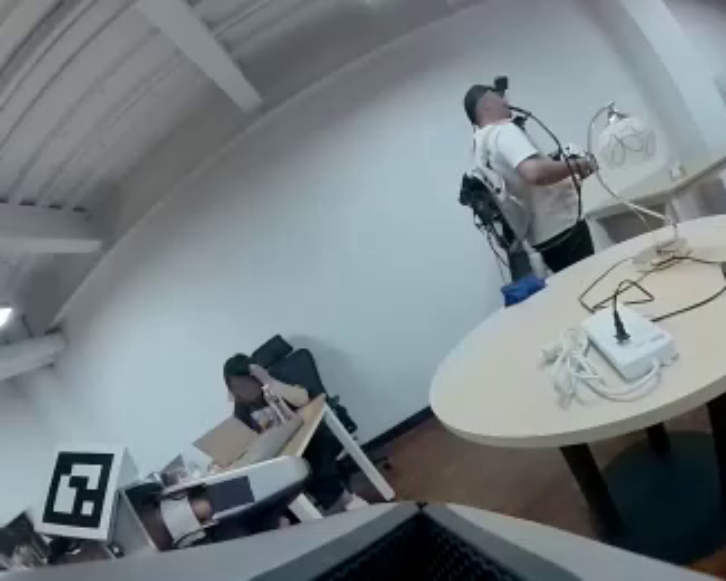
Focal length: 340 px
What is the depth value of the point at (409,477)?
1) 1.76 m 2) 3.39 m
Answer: 1
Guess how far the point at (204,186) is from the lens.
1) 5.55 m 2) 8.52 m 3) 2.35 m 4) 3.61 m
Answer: 3
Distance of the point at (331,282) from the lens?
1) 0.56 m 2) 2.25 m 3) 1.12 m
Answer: 2
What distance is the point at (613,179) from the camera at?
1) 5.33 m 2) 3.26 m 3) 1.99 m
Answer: 3
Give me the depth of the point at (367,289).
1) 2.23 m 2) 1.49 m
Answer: 1
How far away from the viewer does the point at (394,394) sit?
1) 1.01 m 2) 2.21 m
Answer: 2
